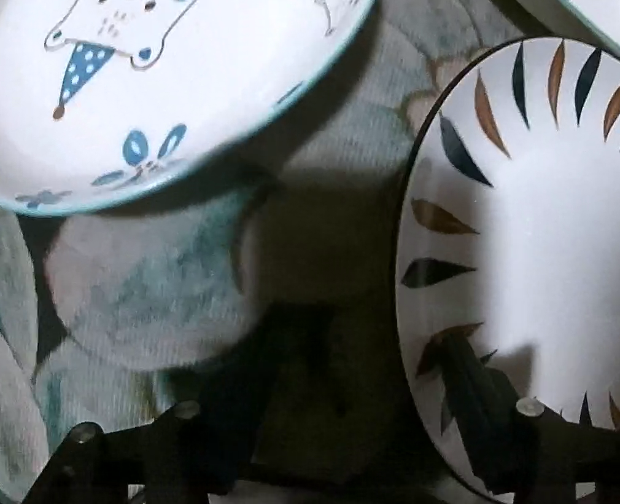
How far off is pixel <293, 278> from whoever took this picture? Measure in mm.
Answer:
128 mm or so.
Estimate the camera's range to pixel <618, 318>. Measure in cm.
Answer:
Around 13.9 cm.
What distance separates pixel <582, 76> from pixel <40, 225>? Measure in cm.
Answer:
23.3 cm
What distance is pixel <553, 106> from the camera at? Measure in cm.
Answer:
I'd estimate 13.1 cm.
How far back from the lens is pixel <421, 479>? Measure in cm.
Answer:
Its depth is about 12.8 cm.
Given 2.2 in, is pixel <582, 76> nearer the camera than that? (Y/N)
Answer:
N
